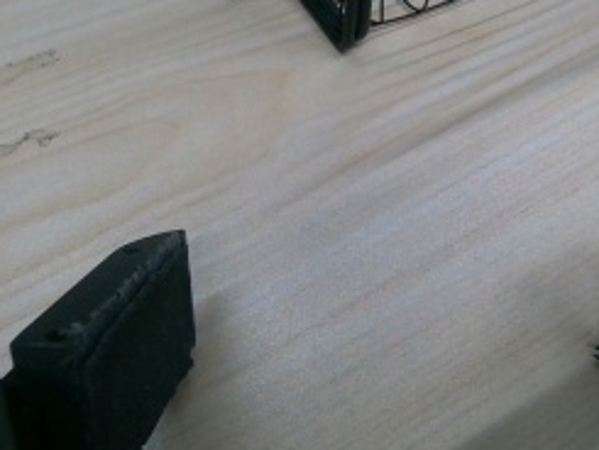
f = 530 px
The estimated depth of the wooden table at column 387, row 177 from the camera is 17.0 centimetres.
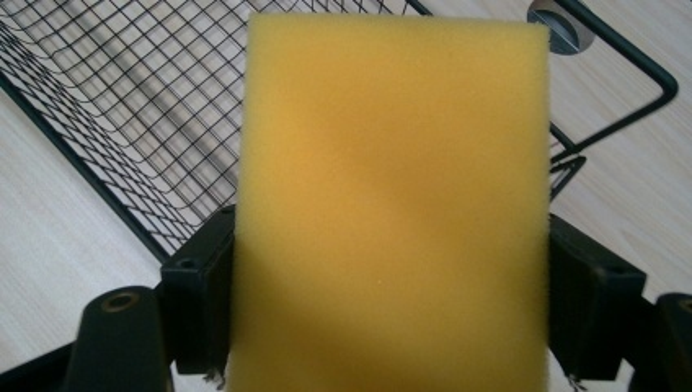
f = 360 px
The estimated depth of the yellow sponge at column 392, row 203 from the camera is 7.2 centimetres.
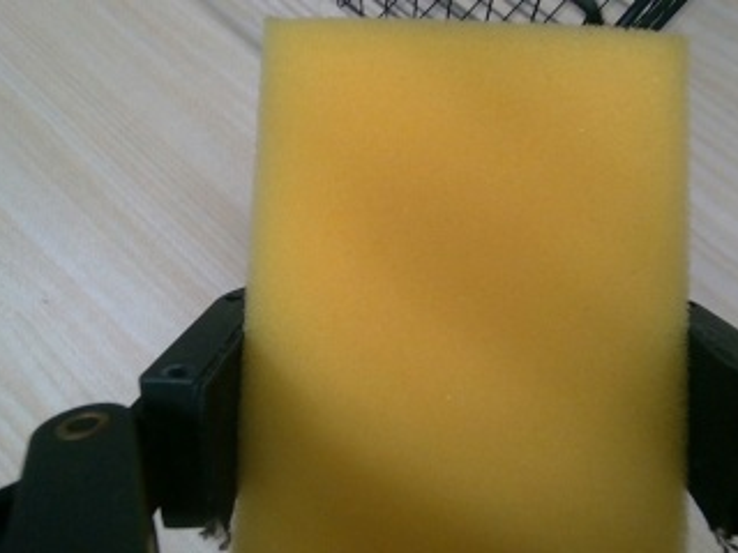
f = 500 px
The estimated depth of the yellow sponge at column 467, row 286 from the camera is 7.1 centimetres.
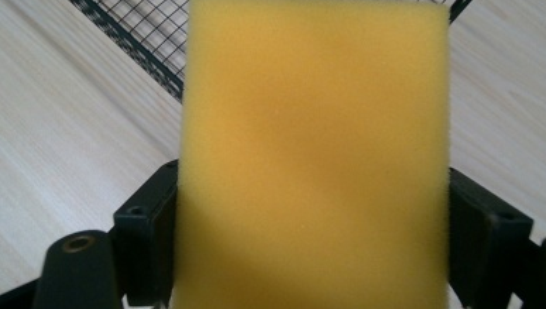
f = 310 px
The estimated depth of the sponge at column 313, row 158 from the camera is 7.2 centimetres.
